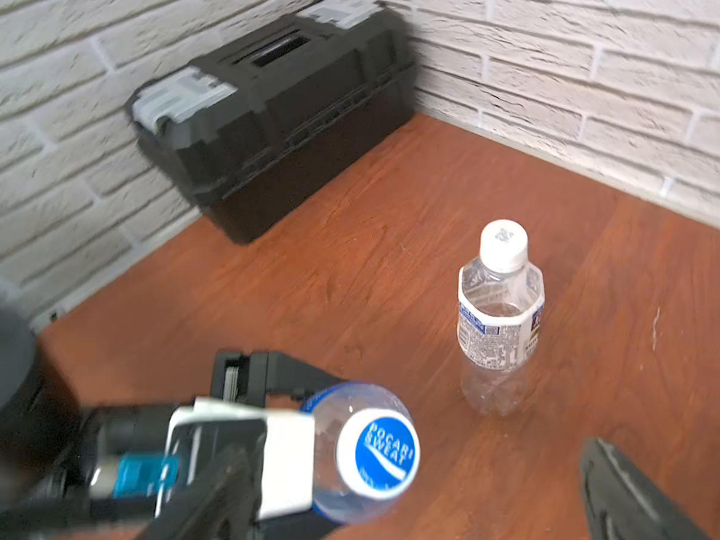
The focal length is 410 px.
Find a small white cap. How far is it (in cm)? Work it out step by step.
Location: (503, 242)
Edge pixels: (503, 273), (505, 219)
Size in pixels = √((505 − 503)² + (273 − 219)²) = 54 px
Actual size ≈ 3.8 cm
Depth = focal length × actual size / size in pixels = 410 × 3.8 / 54 = 28.9 cm
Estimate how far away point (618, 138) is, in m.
0.564
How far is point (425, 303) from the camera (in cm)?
46.0
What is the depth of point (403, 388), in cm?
40.0
